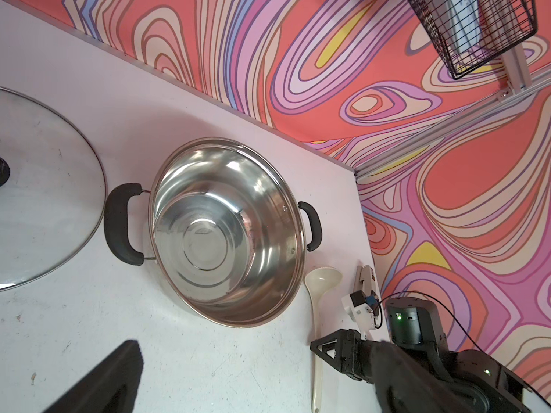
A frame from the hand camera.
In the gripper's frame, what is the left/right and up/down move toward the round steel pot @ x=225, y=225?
Left by 6.2 cm, down by 14.2 cm
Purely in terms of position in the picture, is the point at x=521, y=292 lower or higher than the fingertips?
Higher
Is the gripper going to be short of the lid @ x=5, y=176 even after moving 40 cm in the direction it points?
No
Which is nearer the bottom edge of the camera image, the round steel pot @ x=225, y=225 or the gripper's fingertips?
The gripper's fingertips
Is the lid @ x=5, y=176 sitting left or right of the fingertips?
Left
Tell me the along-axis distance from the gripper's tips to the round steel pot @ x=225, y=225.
35.8 cm
